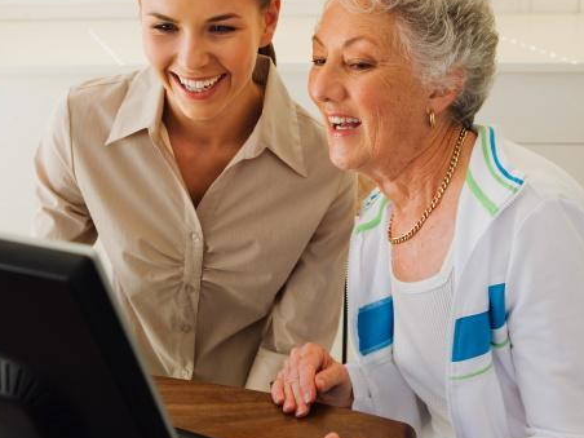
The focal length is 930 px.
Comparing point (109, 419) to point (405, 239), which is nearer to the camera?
point (109, 419)

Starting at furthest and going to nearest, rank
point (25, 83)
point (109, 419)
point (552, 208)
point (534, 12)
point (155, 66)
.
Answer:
point (534, 12) > point (25, 83) > point (155, 66) > point (552, 208) > point (109, 419)

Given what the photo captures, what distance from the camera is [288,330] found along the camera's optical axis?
61.7 inches

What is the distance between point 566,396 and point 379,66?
1.51 ft

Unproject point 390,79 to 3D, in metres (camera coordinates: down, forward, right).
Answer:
(-0.17, 1.17, 0.12)

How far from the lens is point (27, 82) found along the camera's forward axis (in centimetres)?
249

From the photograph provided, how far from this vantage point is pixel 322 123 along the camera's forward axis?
1676 millimetres

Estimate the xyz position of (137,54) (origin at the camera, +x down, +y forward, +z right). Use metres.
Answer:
(-0.44, 2.56, -0.42)

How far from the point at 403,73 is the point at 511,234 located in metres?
0.25

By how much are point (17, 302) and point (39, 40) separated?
2381mm

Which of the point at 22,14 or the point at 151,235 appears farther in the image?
the point at 22,14

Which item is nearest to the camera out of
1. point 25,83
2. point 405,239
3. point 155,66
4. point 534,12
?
point 405,239

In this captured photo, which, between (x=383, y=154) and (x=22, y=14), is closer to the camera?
(x=383, y=154)

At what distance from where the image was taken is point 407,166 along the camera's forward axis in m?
1.24

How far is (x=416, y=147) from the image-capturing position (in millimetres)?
1213

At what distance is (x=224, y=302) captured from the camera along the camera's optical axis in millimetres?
1591

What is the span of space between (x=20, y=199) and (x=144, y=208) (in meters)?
1.19

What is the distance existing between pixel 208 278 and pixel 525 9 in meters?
1.80

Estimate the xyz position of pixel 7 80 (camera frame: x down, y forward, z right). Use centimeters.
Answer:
(-36, 249, -74)

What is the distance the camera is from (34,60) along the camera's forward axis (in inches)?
99.1

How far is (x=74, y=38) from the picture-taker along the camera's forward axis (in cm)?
280

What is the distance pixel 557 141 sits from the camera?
2.42 m

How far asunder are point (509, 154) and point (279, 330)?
589 millimetres
